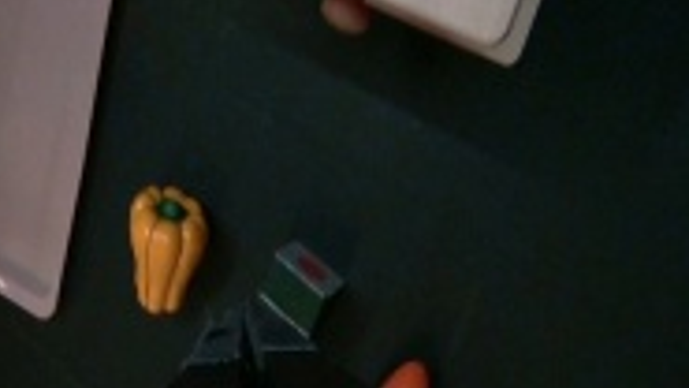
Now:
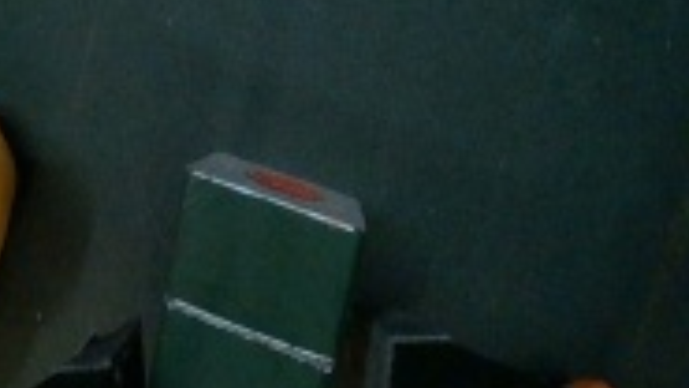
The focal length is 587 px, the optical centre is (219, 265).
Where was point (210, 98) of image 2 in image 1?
[287, 218]
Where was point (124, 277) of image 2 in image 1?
[246, 283]
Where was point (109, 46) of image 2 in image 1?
[250, 189]
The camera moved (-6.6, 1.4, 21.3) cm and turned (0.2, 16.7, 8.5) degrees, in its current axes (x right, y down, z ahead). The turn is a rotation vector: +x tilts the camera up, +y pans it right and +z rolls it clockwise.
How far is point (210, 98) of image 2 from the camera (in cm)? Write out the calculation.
Same point in image 1: (287, 218)
Lens distortion: small, but non-square pixels can throw off triangulation
Depth ≈ 15.3 cm
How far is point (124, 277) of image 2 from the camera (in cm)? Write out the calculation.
Same point in image 1: (246, 283)
Lens distortion: small
With the camera's turn undone = (246, 283) rotated by (-0.2, -16.7, -8.5) degrees = (75, 294)
Shift in x = 75 - 124 = -49 px
Pixels from centre = 75 - 219 = -144 px
Depth = (focal length × move right - pixels from centre × move ahead) / shift = (587 × (-6.6) - (-144) × 21.3) / (-49) = (-3874.2 - (-3067.2)) / (-49) = -807 / (-49) = 16.5 cm
